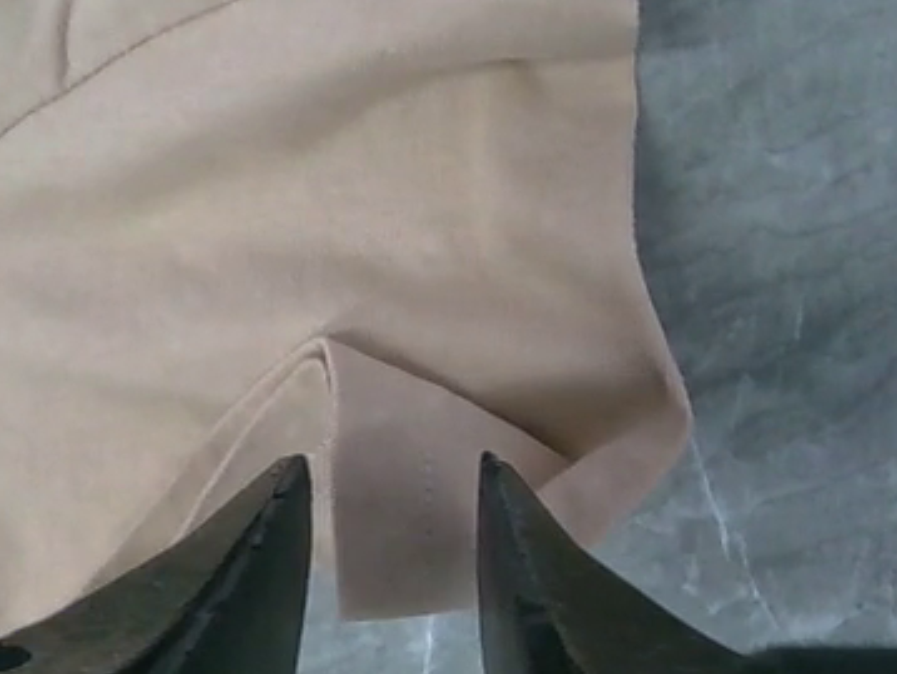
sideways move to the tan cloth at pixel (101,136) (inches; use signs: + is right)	-2.3
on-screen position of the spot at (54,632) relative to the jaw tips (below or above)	below
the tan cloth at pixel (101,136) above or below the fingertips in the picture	above
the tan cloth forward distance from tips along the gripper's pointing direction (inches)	2.9
